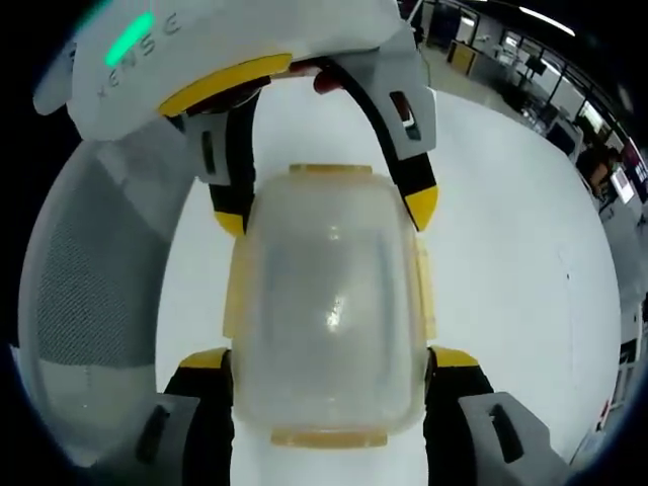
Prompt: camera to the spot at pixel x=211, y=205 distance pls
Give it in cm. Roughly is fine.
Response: 22 centimetres

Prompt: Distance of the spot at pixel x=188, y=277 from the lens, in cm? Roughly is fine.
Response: 19 centimetres

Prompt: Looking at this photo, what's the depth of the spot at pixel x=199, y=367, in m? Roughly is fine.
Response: 0.07 metres

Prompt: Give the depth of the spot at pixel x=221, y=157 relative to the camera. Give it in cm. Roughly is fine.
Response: 9 centimetres

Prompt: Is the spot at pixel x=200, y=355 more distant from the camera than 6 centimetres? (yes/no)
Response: yes

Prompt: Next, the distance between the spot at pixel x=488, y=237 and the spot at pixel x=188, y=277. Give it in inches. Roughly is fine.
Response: 14 inches

